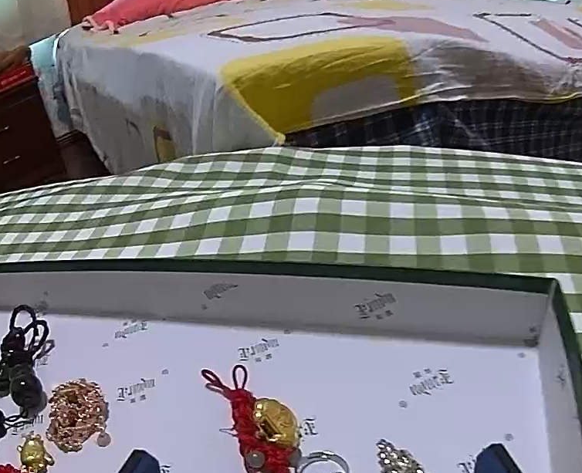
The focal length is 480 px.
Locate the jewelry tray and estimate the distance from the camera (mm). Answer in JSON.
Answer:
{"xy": [551, 329], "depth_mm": 168}

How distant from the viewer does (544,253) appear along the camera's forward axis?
0.786 feet

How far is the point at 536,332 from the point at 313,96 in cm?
35.4

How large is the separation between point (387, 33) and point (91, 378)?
50.3 cm

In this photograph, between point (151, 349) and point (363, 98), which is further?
point (363, 98)

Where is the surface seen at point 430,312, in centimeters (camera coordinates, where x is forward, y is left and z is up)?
(19.6, -6.0, -3.2)

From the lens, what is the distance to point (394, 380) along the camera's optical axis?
18.3cm

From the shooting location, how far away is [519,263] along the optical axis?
0.780 ft

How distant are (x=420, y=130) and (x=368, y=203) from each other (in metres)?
0.280

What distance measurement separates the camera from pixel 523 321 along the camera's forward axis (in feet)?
0.605

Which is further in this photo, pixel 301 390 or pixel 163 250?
pixel 163 250

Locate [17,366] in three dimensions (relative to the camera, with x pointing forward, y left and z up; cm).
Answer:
(20.4, 13.9, -5.8)

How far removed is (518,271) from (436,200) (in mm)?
76

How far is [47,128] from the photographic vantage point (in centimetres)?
188.6

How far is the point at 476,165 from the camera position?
0.395 meters

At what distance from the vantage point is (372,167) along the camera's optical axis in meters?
0.406

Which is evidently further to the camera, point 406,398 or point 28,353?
point 28,353

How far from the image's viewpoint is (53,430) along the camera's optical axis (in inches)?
7.03
